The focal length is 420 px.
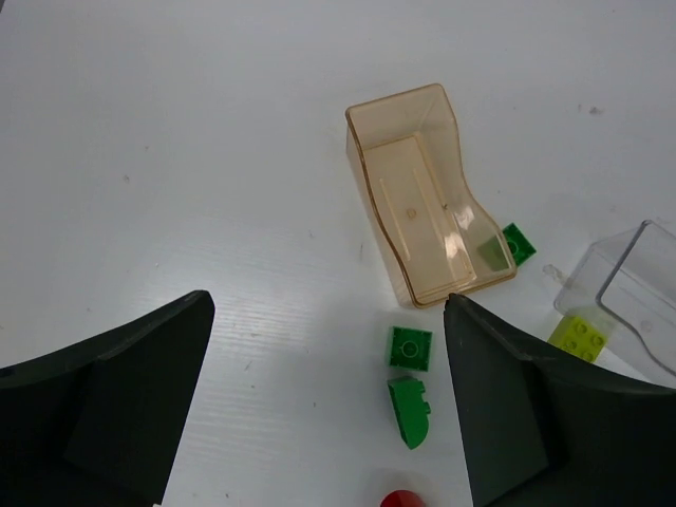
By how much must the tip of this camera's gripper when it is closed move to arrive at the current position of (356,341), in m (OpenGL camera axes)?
(0.021, -0.053, -0.194)

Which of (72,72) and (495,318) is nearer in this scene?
(495,318)

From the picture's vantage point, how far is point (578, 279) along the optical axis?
36.1 centimetres

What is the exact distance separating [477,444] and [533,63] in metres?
0.404

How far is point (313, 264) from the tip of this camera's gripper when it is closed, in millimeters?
205

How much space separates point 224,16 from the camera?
0.395m

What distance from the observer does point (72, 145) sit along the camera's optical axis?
0.365 meters

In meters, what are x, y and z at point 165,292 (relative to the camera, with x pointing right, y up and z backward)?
(-0.144, -0.029, -0.344)

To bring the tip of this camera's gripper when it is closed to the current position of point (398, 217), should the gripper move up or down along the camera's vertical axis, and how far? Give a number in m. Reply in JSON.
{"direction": "up", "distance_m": 0.052}

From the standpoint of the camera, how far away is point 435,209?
0.367 m

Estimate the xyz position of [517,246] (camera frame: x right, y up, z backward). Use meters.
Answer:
(0.148, 0.009, -0.342)

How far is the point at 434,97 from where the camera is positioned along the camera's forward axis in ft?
1.079

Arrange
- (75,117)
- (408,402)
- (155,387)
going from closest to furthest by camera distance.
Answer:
1. (155,387)
2. (408,402)
3. (75,117)

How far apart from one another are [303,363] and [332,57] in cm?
28.2

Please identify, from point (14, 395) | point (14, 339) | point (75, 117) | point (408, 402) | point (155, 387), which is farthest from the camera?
point (75, 117)

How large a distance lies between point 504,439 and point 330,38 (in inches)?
15.60

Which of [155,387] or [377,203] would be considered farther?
[377,203]

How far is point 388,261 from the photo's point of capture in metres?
0.356

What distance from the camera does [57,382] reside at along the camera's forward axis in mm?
72

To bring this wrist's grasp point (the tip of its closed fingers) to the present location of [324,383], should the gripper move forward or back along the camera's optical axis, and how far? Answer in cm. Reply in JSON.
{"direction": "forward", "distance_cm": 18.7}

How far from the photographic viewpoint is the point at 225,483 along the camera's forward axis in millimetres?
320

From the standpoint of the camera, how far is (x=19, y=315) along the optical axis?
0.336m

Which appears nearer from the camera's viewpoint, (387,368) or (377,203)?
(387,368)

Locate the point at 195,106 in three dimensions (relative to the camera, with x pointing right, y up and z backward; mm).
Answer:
(-130, 138, -376)

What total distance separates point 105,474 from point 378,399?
0.272 m

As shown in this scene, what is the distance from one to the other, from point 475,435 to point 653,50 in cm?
47.6

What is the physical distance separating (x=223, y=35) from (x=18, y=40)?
0.188m
